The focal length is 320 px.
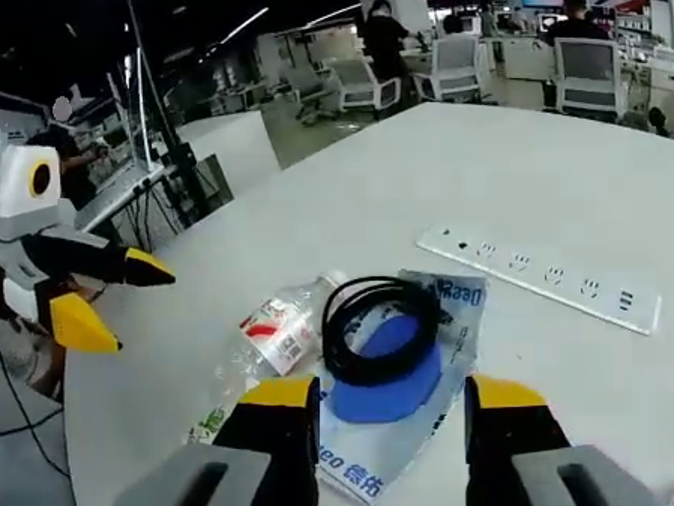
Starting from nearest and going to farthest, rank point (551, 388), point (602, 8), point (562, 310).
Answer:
point (551, 388) → point (562, 310) → point (602, 8)

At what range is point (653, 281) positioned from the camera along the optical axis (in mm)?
202

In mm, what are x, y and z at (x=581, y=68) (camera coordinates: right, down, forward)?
(1559, -1220, 1344)

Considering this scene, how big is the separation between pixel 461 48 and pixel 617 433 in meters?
2.926

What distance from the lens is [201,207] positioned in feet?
2.520

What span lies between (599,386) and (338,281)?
25.7 cm

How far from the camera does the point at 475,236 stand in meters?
0.354

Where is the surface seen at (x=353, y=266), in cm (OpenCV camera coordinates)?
(2.0, 1.6, 38.1)

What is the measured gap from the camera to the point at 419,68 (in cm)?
281.9

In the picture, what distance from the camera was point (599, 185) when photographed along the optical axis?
348mm

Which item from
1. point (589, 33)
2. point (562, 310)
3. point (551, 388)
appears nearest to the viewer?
point (551, 388)

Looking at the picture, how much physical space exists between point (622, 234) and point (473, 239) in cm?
19.6

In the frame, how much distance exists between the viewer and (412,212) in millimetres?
435

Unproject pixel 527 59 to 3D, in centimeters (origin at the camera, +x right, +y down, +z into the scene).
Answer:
(295.4, -313.2, 370.3)

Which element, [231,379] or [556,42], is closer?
[231,379]

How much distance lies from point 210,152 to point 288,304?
1851 millimetres

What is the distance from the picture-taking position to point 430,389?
0.219m

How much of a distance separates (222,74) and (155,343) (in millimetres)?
5735

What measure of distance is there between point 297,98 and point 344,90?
176.2cm

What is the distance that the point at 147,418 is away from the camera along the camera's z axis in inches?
10.82

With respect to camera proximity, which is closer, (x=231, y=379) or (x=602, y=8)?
(x=231, y=379)

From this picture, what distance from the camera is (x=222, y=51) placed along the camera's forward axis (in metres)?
4.544

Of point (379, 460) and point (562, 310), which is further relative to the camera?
point (562, 310)
